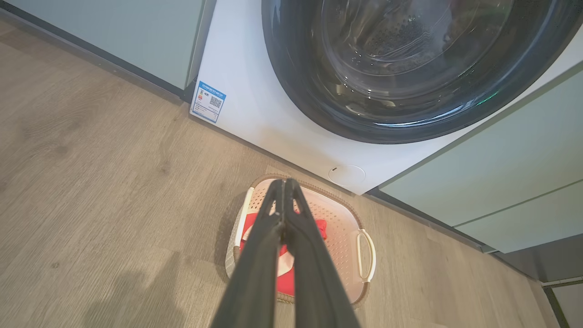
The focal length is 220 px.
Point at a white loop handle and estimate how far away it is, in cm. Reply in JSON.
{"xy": [363, 233], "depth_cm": 51.4}
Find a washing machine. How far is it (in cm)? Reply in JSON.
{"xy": [347, 82], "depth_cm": 46.2}
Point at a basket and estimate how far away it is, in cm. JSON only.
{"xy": [330, 210], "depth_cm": 55.8}
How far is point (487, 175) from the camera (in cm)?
63.6
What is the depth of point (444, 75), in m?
0.43
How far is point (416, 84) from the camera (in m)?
0.45
